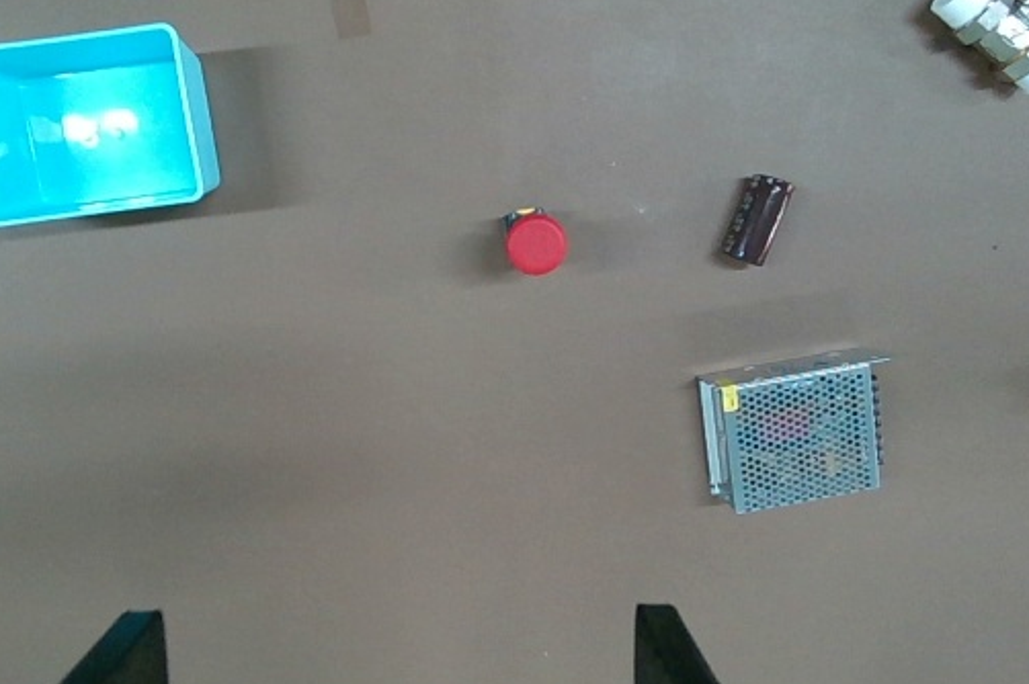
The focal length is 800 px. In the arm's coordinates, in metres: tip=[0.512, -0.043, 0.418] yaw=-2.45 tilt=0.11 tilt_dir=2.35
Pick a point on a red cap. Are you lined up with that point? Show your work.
Red cap: pixel (538, 240)
Going straight down, the gripper lands at: (436, 298)
Error right in the image ≈ 0.067 m
Error up in the image ≈ 0.047 m
Image right, in the arm's axes = (cos(yaw), sin(yaw)) = (cos(-2.45), sin(-2.45)) = (-0.770, -0.638)
Image up, in the arm's axes = (-sin(yaw), cos(yaw)) = (0.638, -0.770)
Move = error right · image right + error up · image up = 0.067 · (-0.770, -0.638) + 0.047 · (0.638, -0.770) = (-0.022, -0.079) m
Target = tip + move = (0.512, -0.043) + (-0.022, -0.079) = (0.490, -0.122) m
Length of the move = √((-0.022)² + (-0.079)²) = 0.082 m
Lined up (within 0.02 m)? 0.082 ≥ 0.02, so no
